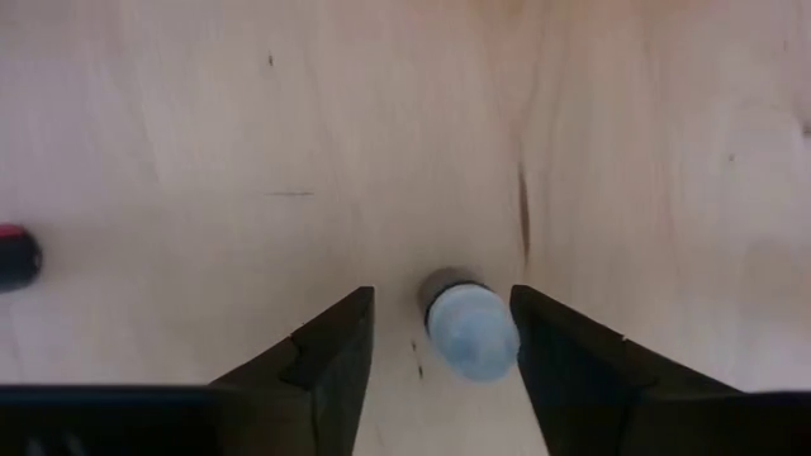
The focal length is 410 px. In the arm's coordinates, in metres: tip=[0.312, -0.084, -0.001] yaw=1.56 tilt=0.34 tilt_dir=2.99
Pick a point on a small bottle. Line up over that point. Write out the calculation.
Small bottle: pixel (470, 329)
Going straight down, the gripper lands at: (447, 304)
Error right in the picture ~ 0.001 m
Error up in the picture ~ 0.000 m
Picture right, in the arm's axes = (cos(yaw), sin(yaw)) = (cos(1.56), sin(1.56)) = (0.011, 1.000)
Picture up, in the arm's axes = (-sin(yaw), cos(yaw)) = (-1.000, 0.011)
Move = error right * picture right + error up * picture up = 0.001 * (0.011, 1.000) + 0.000 * (-1.000, 0.011) = (0.000, 0.001) m
Target = tip + move = (0.312, -0.084) + (0.000, 0.001) = (0.312, -0.083) m
Distance to move = sqrt(0.000**2 + 0.001**2) = 0.001 m
Lined up before moving (within 0.02 m)? 0.001 < 0.02, so yes
